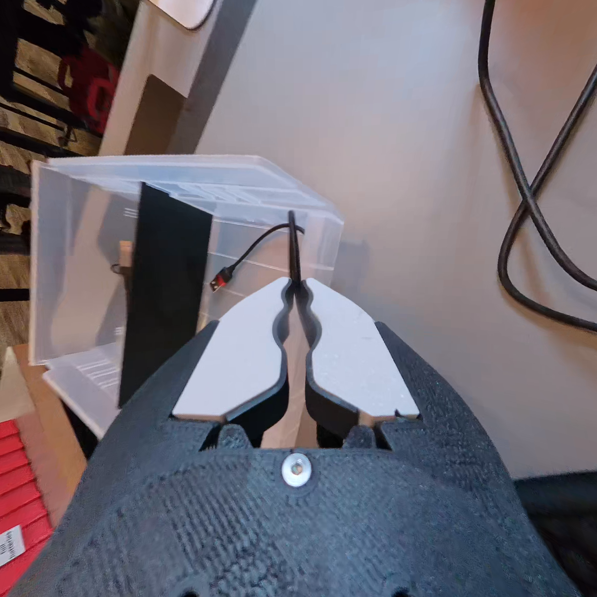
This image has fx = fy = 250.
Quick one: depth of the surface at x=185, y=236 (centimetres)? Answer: roughly 23.8 cm
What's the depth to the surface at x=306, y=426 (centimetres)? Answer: roughly 22.5 cm
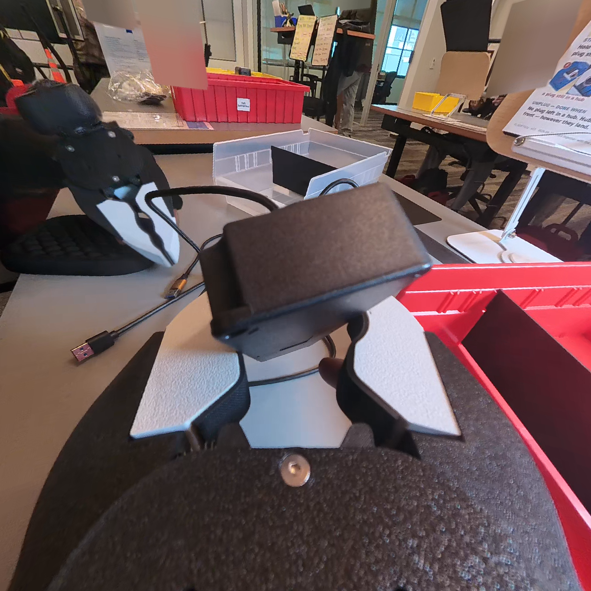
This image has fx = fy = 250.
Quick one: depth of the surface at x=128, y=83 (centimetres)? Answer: roughly 88.9 cm
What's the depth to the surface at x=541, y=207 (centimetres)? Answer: roughly 154.5 cm
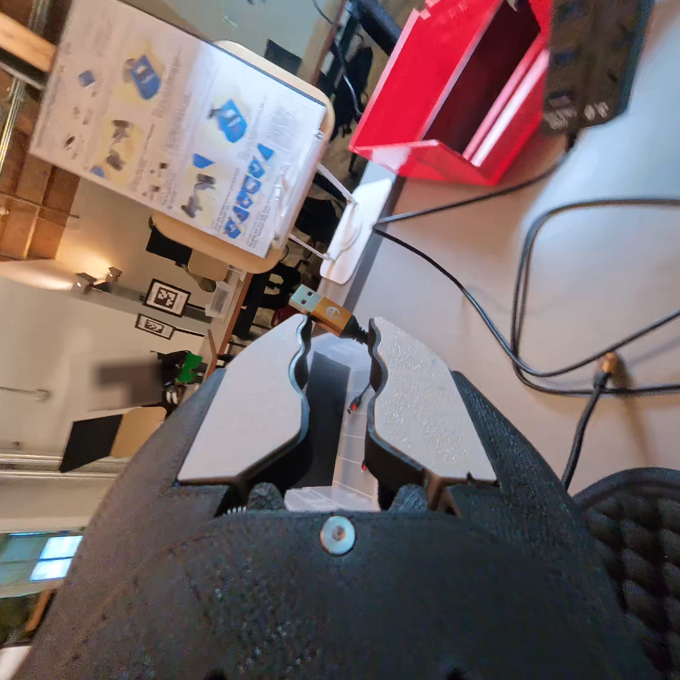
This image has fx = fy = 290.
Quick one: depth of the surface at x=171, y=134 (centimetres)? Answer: roughly 49.2 cm
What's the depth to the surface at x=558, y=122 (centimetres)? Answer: roughly 20.9 cm
